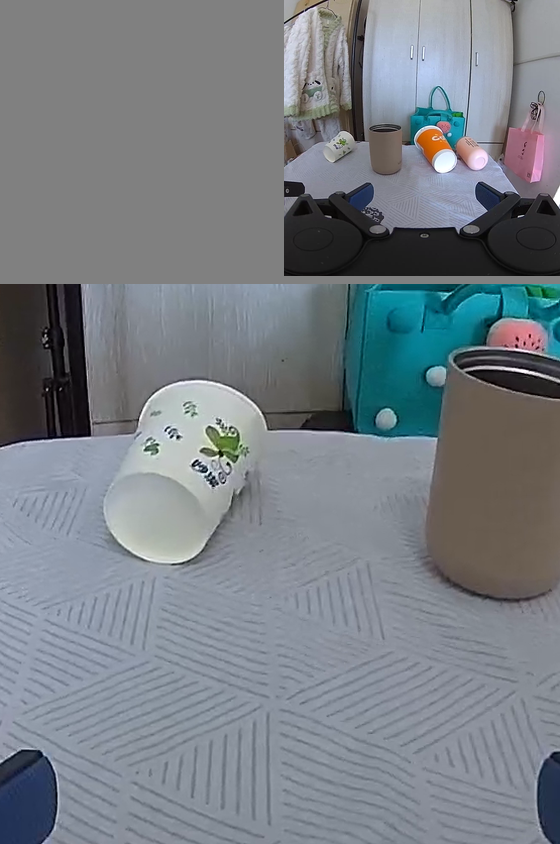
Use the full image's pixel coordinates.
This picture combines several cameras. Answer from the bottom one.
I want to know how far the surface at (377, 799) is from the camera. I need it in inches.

About 9.5 inches.

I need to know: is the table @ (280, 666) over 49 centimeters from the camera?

no

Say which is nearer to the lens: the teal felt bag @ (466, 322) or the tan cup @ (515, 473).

It's the tan cup.

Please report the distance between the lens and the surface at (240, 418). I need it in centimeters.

The depth is 37.9 centimeters.

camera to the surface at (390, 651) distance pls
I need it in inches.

That's 12.2 inches.

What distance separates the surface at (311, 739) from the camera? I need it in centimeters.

It's 26.4 centimeters away.

